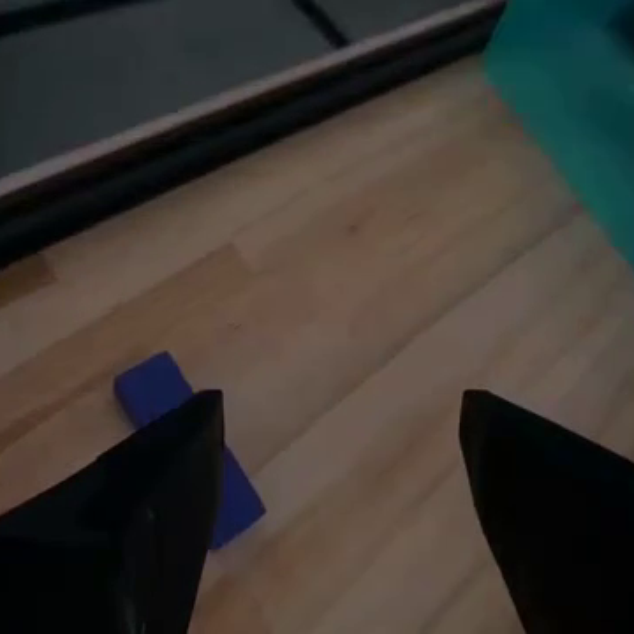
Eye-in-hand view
Looking at this frame, should the TCP go left to align with the blue block at [152, 386]? (yes/no)
Yes.

how far do the fingers have to go forward to get to the blue block at [152, 386]
Use cm. Digits only.
10.5

